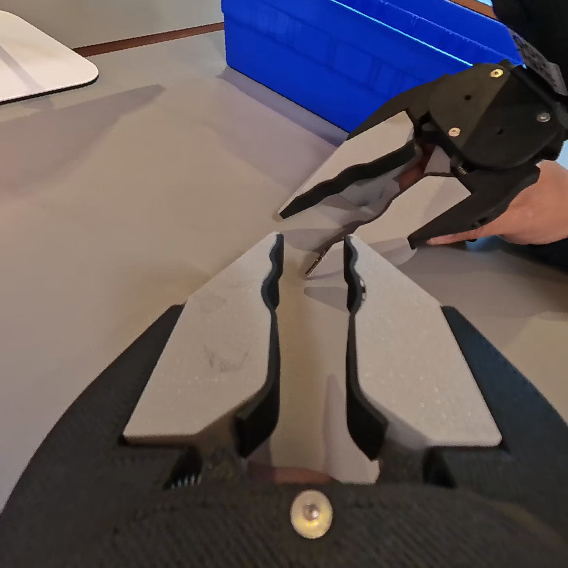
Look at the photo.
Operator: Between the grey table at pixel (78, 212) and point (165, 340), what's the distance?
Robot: Approximately 18.4 cm.
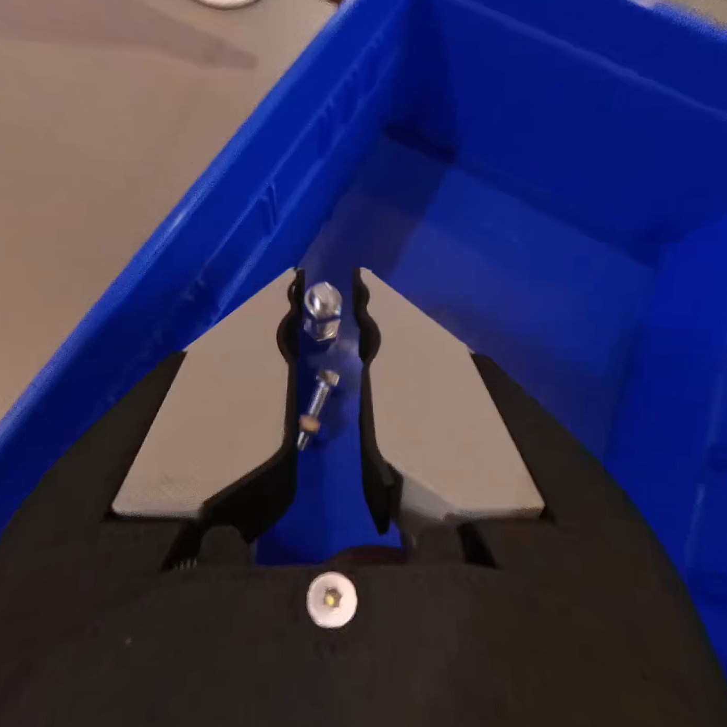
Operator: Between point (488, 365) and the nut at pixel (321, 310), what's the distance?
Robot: Approximately 8.6 cm.
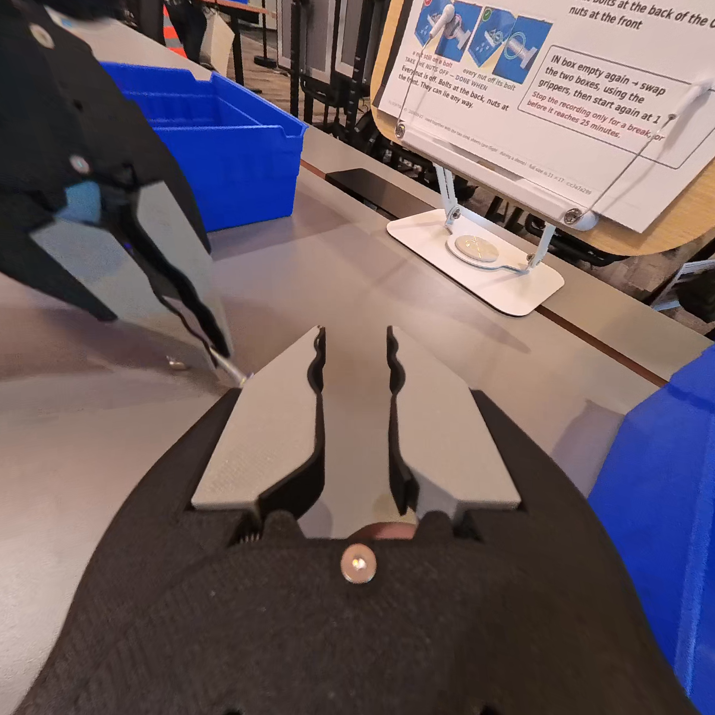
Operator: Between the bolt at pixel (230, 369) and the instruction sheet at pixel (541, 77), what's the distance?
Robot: Approximately 32.7 cm.
